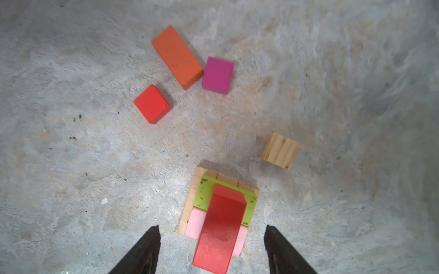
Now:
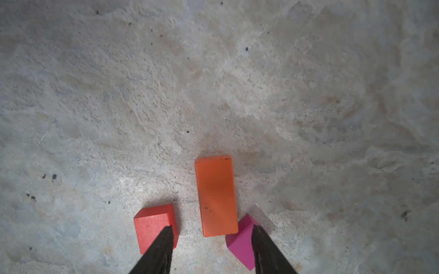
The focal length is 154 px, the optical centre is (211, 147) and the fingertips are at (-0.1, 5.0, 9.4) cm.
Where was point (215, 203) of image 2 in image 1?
[178, 60]
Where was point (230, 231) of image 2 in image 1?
[197, 70]
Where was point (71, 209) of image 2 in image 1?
[98, 131]
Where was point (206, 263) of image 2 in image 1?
[201, 116]
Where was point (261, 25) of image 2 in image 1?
out of view
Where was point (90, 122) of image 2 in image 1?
[85, 69]
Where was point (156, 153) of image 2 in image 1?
[131, 62]
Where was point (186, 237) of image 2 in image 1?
[178, 105]
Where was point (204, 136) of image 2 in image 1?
[153, 32]
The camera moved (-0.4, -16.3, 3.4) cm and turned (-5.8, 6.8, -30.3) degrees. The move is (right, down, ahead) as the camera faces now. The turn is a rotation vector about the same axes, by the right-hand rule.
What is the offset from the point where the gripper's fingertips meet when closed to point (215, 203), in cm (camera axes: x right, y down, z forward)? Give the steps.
Match in image 1: (178, 60)
Lens distortion: small
Corrected for the turn = (178, 60) rotated by (5.8, -6.8, 30.3) degrees = (214, 27)
Shift in y = 27 - 203 = -176 px
Pixels from centre = 27 - 147 = -120 px
Depth = (focal length * move down - pixels from centre * move ahead) / shift = (154 * (-16.3) - (-120) * 3.4) / (-176) = (-2510.2 - (-408)) / (-176) = -2102.2 / (-176) = 11.9 cm
Right of the camera ≈ 0.3 cm
Down from the camera ≈ 4.1 cm
From the fingertips = (right, down, depth) - fingertips = (0.3, 4.1, 11.9) - (-0.1, 5.0, 9.4) = (0.4, -0.9, 2.5) cm
Is that point where the fingertips would close? no
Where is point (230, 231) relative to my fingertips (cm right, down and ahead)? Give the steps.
Match in image 1: (197, 70)
Lens distortion: small
Corrected for the turn = (197, 70) rotated by (5.8, -6.8, 30.3) degrees = (226, 49)
Shift in y = 49 - 231 = -182 px
Pixels from centre = 49 - 147 = -98 px
Depth = (focal length * move down - pixels from centre * move ahead) / shift = (154 * (-16.3) - (-98) * 3.4) / (-182) = (-2510.2 - (-333.2)) / (-182) = -2177 / (-182) = 12.0 cm
Right of the camera ≈ 1.5 cm
Down from the camera ≈ 6.1 cm
From the fingertips = (right, down, depth) - fingertips = (1.5, 6.1, 12.0) - (-0.1, 5.0, 9.4) = (1.6, 1.1, 2.6) cm
Is that point where the fingertips would close? no
